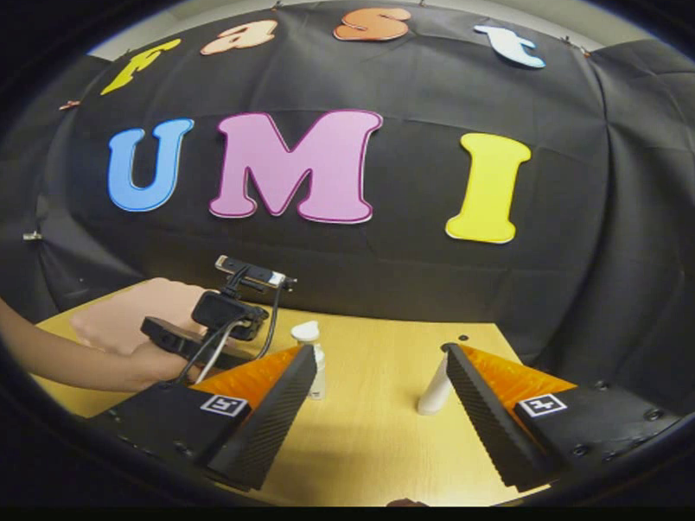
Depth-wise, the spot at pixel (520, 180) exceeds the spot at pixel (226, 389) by 41.1 cm.
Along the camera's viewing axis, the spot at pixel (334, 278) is 63.9 cm out.
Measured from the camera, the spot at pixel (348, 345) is 57.7 cm away.
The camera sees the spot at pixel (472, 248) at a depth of 57.5 cm.
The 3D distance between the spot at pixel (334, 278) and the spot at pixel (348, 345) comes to 17.6 cm.
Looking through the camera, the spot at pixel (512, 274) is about 59.5 cm away.
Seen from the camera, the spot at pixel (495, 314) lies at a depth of 65.0 cm.
